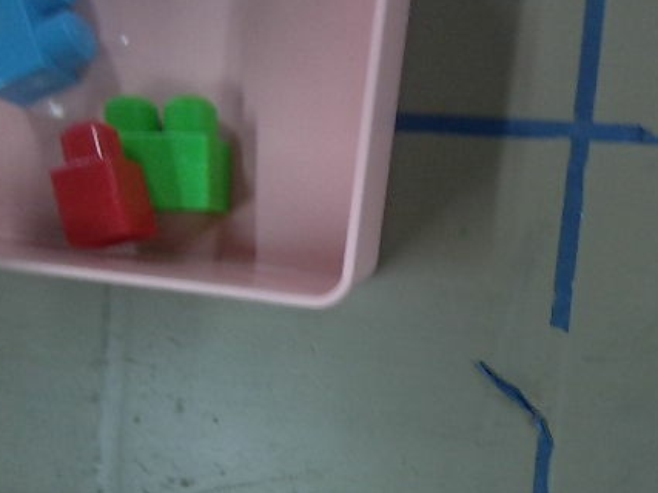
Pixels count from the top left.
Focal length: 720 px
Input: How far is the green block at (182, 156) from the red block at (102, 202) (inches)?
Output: Somewhere around 1.8 in.
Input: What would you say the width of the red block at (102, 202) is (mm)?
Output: Roughly 41 mm.
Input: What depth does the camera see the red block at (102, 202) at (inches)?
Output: Roughly 13.2 in from the viewpoint.
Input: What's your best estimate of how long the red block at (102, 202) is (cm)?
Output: Approximately 6.0 cm.
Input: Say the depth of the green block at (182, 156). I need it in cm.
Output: It's roughly 35.6 cm from the lens.
